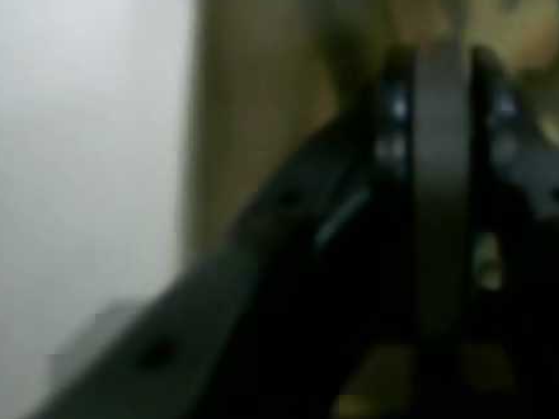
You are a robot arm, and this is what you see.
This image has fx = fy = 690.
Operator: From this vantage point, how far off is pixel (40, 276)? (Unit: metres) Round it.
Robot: around 0.14 metres
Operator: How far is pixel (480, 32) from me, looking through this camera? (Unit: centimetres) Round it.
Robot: around 12 centimetres
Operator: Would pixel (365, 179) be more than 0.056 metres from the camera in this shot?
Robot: yes
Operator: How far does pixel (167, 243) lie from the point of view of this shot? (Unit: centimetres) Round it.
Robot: around 13 centimetres
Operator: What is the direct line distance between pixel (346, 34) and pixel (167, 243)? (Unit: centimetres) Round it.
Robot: around 5 centimetres
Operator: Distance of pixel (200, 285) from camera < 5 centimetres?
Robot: no
